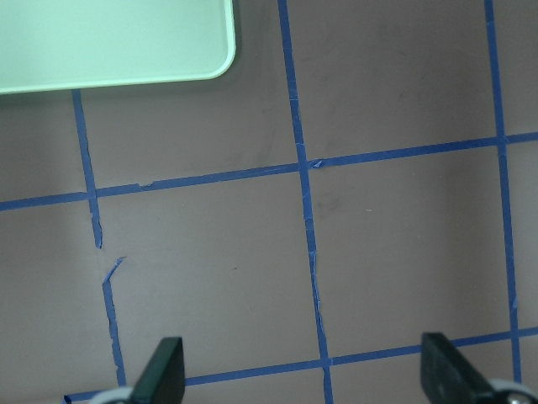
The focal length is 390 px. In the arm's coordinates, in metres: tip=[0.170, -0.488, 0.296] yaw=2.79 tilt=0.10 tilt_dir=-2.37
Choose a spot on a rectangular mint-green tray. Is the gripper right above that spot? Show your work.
Rectangular mint-green tray: at (59, 44)
Going straight down, the gripper lands at: (272, 248)
Error right in the picture ≈ -0.231 m
Error up in the picture ≈ 0.234 m
Picture right, in the arm's axes = (cos(yaw), sin(yaw)) = (cos(2.79), sin(2.79)) = (-0.939, 0.344)
Picture up, in the arm's axes = (-sin(yaw), cos(yaw)) = (-0.344, -0.939)
Move = error right * picture right + error up * picture up = -0.231 * (-0.939, 0.344) + 0.234 * (-0.344, -0.939) = (0.136, -0.299) m
Target = tip + move = (0.170, -0.488) + (0.136, -0.299) = (0.306, -0.787) m
Distance to move = sqrt(0.136^2 + (-0.299)^2) = 0.328 m
Lined up (within 0.02 m)? 0.328 >= 0.02, so no
